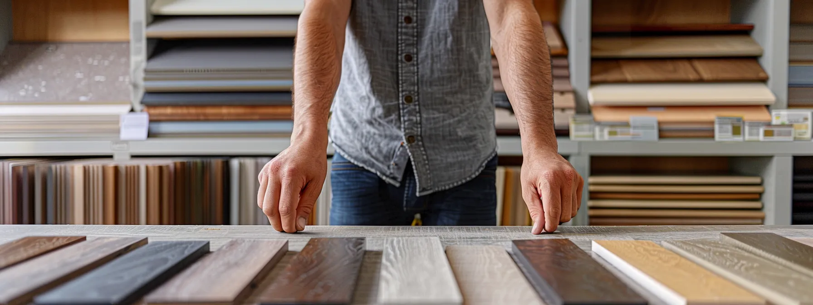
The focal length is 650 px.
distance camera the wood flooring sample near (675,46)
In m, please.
approx. 1.930 m

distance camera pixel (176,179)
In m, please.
approx. 1.876 m

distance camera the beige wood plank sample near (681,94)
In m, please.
approx. 1.867 m

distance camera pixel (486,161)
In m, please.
approx. 1.368 m

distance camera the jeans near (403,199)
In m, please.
approx. 1.340 m

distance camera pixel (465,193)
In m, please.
approx. 1.346 m

